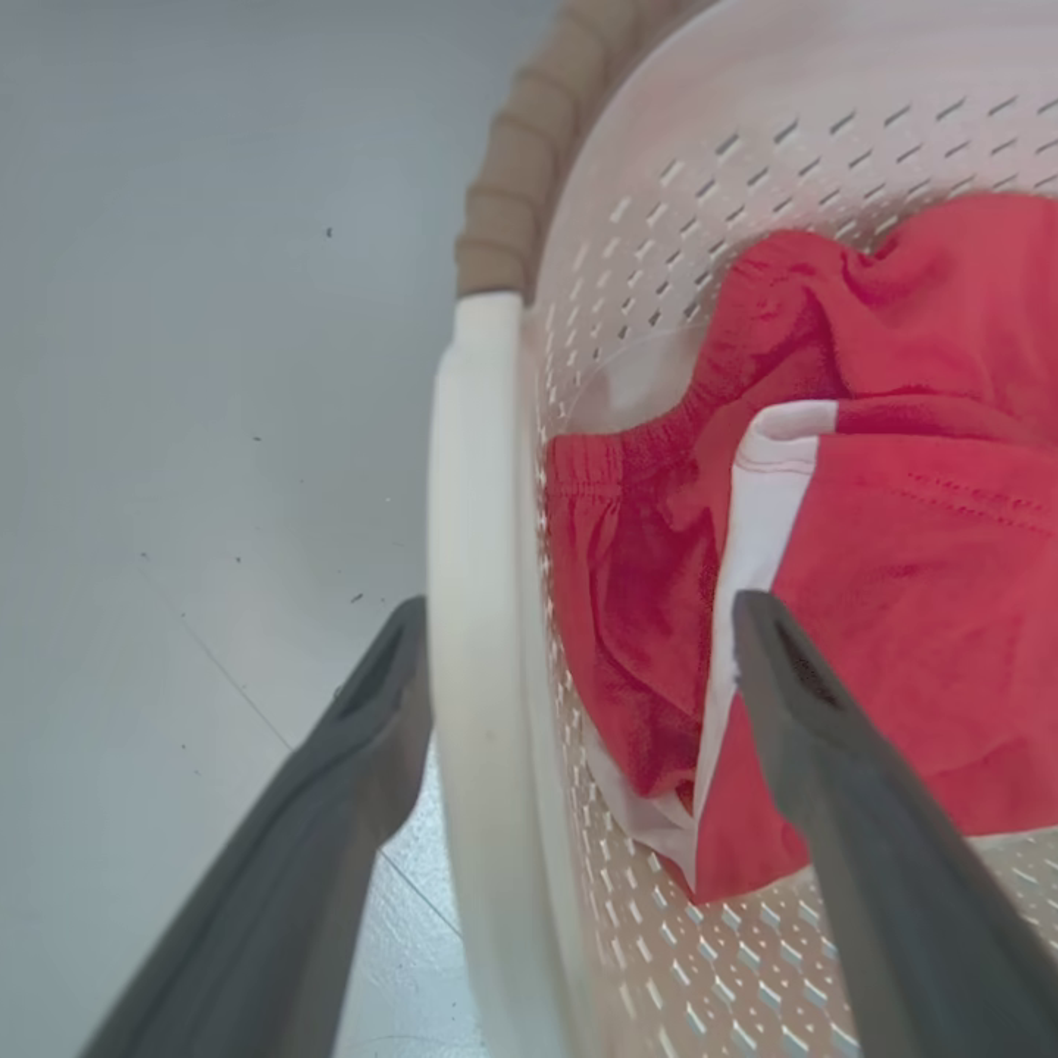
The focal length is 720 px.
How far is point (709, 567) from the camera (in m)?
0.192
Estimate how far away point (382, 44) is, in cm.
23.9
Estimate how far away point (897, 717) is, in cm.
16.3
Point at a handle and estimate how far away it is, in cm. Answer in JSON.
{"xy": [960, 989], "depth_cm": 5.3}
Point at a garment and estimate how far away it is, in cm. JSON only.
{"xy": [979, 445], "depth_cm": 15.5}
